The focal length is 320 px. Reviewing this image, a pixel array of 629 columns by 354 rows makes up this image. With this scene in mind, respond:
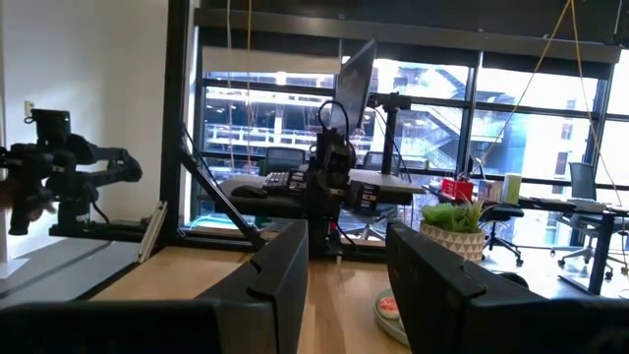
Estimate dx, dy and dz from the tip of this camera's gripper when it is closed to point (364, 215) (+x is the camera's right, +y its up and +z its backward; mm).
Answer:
(85, -58, -532)

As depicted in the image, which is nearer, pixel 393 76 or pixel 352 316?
pixel 352 316

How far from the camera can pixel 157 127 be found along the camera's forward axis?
3180 millimetres

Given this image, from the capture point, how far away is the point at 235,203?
103.5 cm

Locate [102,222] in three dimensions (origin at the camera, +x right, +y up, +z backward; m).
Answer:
(-0.549, -0.115, -0.810)

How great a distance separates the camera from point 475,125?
3.476 meters

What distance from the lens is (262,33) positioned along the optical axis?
334.1 cm

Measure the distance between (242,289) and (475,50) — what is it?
3.880 meters

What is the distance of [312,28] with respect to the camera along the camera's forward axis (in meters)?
3.223

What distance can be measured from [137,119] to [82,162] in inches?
109.00

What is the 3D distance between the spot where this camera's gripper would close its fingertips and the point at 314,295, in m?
0.502

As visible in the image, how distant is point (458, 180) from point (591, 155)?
227.8 centimetres

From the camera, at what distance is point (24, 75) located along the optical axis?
219.8 centimetres

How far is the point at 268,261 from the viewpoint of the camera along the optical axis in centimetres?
7.4

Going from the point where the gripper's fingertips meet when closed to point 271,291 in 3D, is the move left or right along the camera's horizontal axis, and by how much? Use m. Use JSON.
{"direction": "left", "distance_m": 0.019}

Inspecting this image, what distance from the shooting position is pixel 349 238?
31.64 inches

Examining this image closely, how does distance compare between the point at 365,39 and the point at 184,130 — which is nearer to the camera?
the point at 184,130

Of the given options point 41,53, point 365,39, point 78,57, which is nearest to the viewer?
point 41,53

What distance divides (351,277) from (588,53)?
3.981m

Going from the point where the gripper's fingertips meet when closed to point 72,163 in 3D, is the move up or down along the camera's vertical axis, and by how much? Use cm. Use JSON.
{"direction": "up", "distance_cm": 5.0}

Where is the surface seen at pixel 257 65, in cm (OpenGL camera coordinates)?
(-63.8, 120.1, -340.0)

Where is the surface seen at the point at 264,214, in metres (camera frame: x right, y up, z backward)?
(-0.169, -0.121, -1.041)

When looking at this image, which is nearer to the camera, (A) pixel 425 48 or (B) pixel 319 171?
(B) pixel 319 171

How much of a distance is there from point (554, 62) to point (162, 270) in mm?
4152

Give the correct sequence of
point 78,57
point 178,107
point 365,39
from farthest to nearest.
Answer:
point 365,39 > point 78,57 > point 178,107

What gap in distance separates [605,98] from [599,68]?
1.087 feet

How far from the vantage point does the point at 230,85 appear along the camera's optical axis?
3.441m
